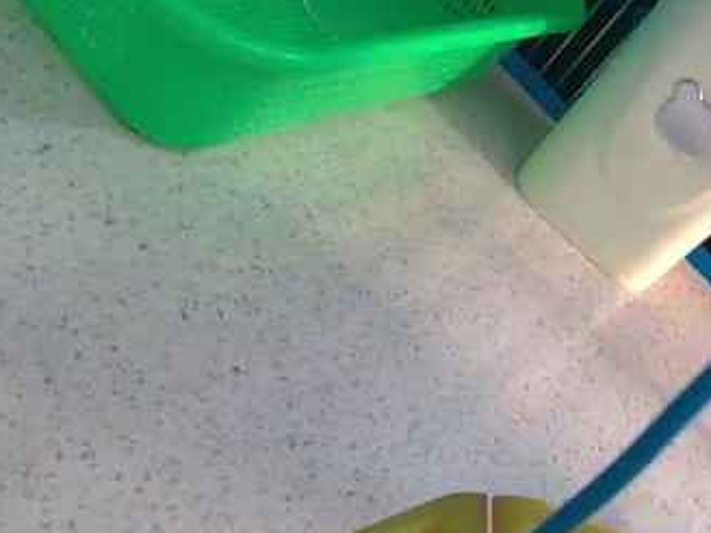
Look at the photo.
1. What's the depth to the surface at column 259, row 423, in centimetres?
34.5 cm from the camera.
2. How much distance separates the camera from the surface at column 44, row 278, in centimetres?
I'd estimate 34.1 cm.
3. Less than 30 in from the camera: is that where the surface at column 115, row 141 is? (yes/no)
yes
